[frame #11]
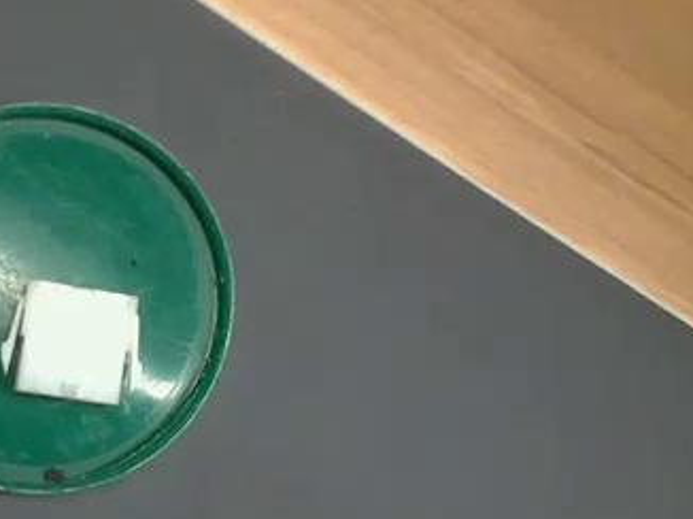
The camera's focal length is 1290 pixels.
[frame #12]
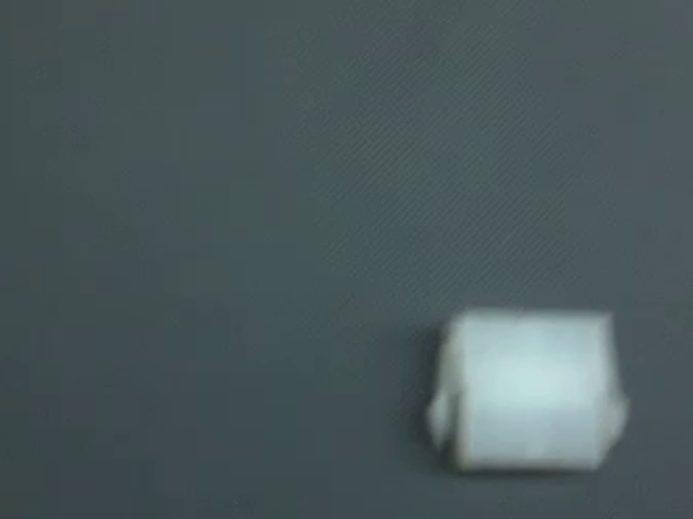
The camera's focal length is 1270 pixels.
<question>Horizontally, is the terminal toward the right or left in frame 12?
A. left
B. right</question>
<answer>B</answer>
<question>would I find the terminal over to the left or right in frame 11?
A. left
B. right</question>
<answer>A</answer>
